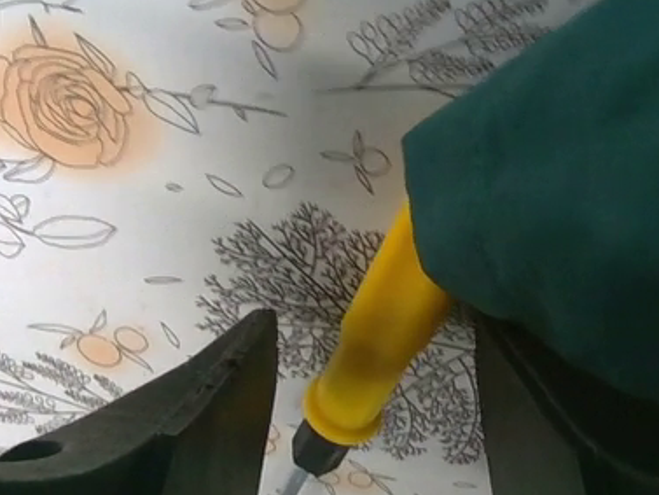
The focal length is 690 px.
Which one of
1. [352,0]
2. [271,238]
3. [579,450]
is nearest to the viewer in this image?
[579,450]

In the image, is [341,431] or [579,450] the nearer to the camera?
[579,450]

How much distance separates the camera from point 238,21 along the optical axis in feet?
0.406

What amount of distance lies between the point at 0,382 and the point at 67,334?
0.033 meters

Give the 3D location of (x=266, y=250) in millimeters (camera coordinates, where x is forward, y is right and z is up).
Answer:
(151, -13, -1)

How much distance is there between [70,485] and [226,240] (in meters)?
0.098

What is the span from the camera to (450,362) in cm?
15.9

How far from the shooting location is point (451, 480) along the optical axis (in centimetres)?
18.1

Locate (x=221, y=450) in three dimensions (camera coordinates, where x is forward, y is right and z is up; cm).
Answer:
(9.9, -1.5, -2.9)

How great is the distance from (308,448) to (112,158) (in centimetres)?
8.1

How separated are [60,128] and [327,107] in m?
0.057

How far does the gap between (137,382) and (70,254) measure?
1.59 inches

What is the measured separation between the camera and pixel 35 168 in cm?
15.2

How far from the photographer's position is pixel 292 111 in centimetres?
13.1

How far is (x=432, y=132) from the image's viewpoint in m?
0.122

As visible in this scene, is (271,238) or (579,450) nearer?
(579,450)

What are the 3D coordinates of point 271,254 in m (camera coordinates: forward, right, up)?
(0.151, -0.012, -0.001)

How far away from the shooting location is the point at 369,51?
0.121 meters

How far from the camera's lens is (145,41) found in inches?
5.10

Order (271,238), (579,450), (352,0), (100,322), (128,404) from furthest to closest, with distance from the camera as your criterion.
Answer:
(100,322) > (271,238) > (352,0) > (128,404) > (579,450)

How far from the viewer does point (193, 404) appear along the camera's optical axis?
93mm

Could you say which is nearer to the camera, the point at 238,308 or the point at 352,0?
the point at 352,0

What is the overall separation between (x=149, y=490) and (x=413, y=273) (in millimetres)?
76
